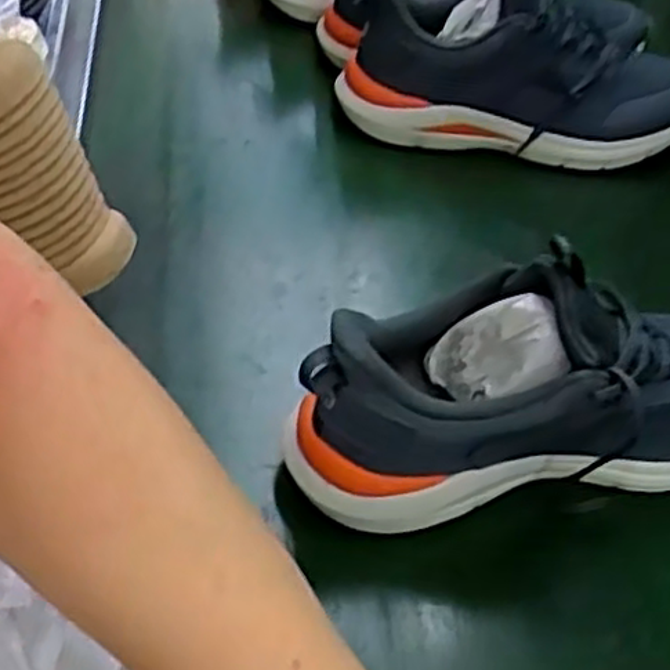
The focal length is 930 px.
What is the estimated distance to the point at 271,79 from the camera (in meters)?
0.91

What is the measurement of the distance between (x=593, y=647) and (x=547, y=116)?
0.49 meters

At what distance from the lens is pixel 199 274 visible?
2.314ft

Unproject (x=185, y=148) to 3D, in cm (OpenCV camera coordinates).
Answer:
(-12.9, -16.1, 79.7)

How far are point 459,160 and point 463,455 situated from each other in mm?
400

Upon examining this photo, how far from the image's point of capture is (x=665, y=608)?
1.780ft

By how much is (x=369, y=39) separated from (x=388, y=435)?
1.605 feet

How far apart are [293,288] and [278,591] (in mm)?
467

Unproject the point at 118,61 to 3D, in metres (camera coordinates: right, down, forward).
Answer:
(-0.215, -0.271, 0.911)

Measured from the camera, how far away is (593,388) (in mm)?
481

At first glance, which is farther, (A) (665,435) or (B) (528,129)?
(B) (528,129)

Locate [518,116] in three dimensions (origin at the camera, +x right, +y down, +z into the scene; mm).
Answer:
(166, -198, 843)

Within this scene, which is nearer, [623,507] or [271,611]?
[271,611]

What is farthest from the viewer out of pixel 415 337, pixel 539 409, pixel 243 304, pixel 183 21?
pixel 183 21

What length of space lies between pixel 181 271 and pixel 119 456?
0.49 meters

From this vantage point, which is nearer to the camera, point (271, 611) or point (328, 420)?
point (271, 611)

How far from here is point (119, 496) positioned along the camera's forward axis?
22.6 cm

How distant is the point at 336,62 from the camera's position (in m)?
0.91

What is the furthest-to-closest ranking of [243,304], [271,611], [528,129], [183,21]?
1. [183,21]
2. [528,129]
3. [243,304]
4. [271,611]

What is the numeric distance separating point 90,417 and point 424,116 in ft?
2.10

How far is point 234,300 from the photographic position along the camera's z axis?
2.245ft

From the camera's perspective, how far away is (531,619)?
0.54 m

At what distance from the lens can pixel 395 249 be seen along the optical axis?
2.425 feet
